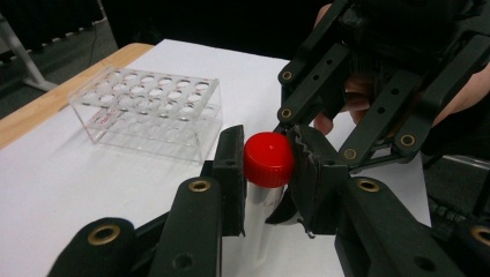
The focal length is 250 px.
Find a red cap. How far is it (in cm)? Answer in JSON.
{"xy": [269, 161], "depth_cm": 9.3}
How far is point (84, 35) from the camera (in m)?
2.087
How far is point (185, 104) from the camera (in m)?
0.276
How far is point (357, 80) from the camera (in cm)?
15.4
